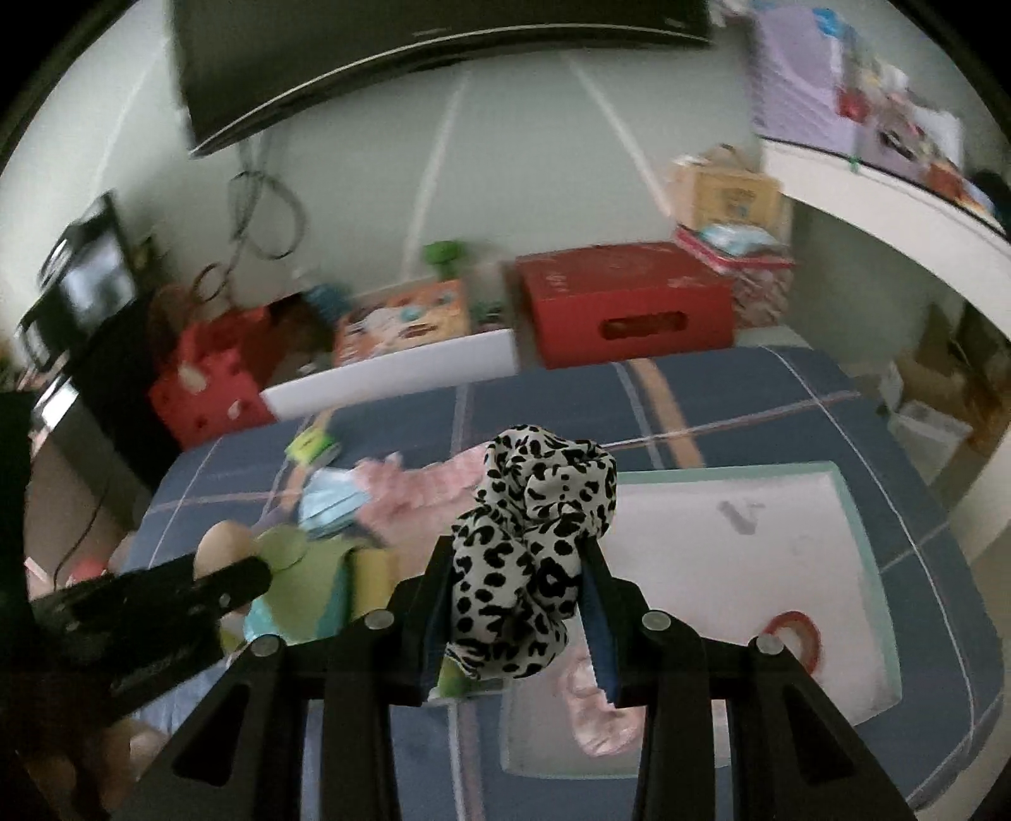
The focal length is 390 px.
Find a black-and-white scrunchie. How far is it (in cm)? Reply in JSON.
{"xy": [545, 491], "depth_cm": 12.6}
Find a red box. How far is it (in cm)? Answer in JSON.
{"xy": [601, 303], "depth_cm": 54.0}
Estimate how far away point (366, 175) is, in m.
0.570
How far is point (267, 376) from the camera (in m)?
0.555
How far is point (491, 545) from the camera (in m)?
0.100
